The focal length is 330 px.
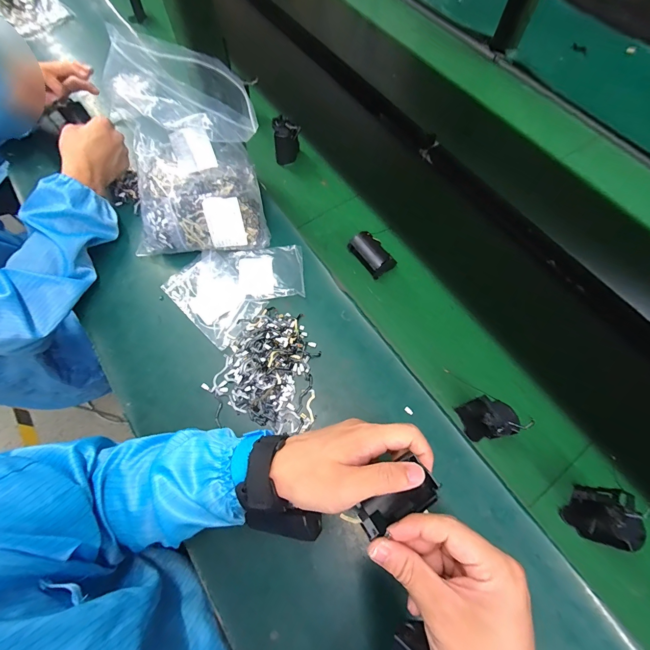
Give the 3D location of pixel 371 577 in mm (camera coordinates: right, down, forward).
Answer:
(51, 277, 361)

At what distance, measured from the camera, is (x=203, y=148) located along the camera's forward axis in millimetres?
432

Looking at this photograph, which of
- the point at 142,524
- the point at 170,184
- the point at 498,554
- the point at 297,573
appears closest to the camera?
the point at 498,554

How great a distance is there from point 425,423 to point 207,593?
12.25 inches

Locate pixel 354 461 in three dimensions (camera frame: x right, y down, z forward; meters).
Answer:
(0.024, 0.111, 0.268)

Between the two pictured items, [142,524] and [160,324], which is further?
[160,324]

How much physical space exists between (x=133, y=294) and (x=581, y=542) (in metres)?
0.661

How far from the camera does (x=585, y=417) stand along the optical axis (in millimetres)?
515

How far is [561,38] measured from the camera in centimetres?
77.2

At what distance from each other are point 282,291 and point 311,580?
1.148ft

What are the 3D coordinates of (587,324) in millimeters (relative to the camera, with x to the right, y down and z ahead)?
(407, -1, 509)

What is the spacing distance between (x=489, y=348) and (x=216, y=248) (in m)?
0.430

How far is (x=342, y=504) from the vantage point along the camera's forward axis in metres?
0.253

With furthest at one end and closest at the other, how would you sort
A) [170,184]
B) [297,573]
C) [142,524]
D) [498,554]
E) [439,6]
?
[439,6] → [170,184] → [297,573] → [142,524] → [498,554]

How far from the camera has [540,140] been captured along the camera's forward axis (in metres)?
0.667

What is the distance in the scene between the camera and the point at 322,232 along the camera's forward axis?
546 mm

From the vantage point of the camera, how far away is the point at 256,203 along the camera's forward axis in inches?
19.46

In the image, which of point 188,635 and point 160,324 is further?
point 160,324

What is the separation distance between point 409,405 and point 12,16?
3.846 feet

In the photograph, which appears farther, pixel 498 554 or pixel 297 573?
pixel 297 573

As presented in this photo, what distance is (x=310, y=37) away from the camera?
2.449 ft

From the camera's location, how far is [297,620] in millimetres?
346

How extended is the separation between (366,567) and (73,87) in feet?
2.601
